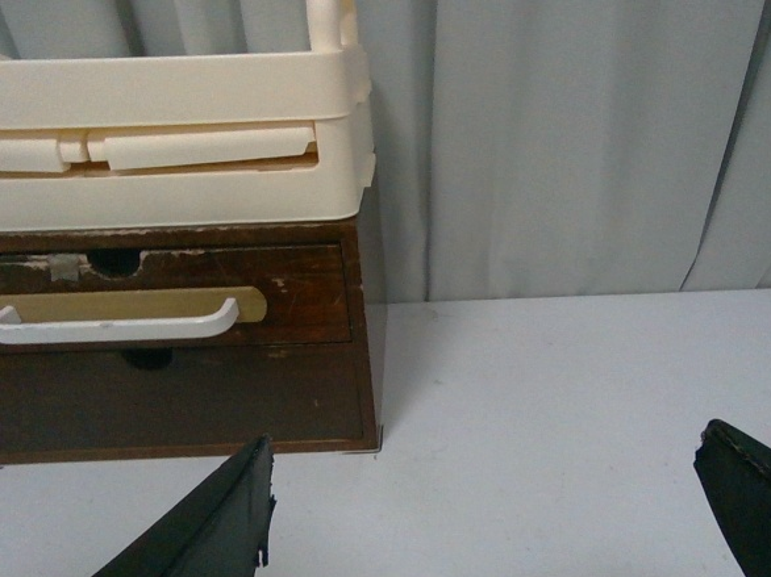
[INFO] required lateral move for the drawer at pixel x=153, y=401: Left
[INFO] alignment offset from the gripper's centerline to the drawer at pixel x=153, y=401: Left: 233 millimeters, then down: 206 millimeters
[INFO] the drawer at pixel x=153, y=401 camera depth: 436 millimeters
